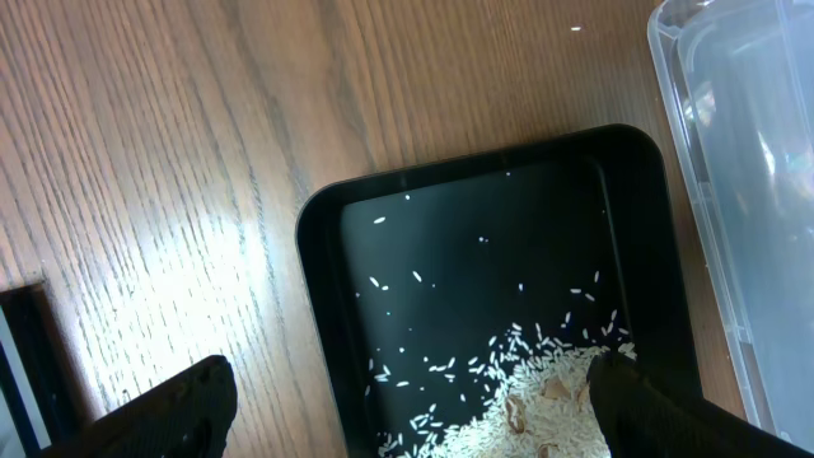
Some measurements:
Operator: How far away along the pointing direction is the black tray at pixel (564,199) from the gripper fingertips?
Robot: 15.5 cm
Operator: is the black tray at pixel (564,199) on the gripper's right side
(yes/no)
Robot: yes
